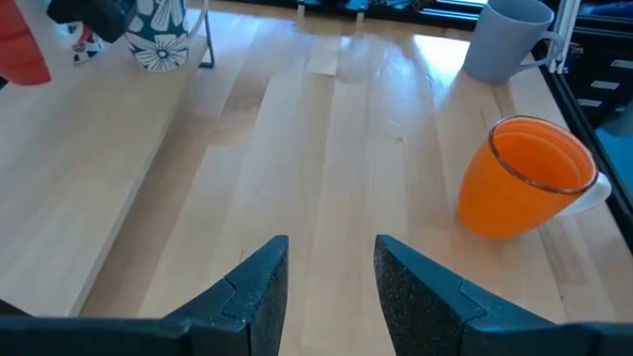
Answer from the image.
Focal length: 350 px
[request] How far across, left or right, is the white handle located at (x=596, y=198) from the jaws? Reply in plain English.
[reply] Something like 25.4cm right.
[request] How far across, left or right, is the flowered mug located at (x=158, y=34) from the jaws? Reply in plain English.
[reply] Something like 16.6cm left.
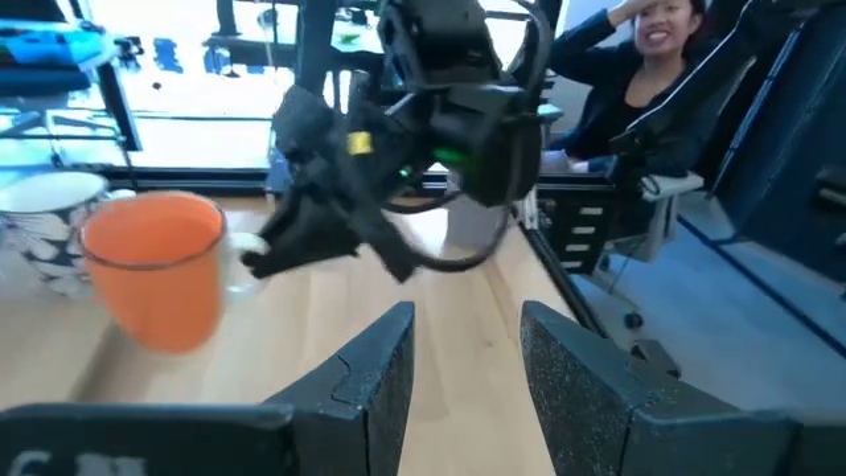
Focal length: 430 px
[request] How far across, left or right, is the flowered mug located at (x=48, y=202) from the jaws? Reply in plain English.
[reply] Something like 34.9cm left.
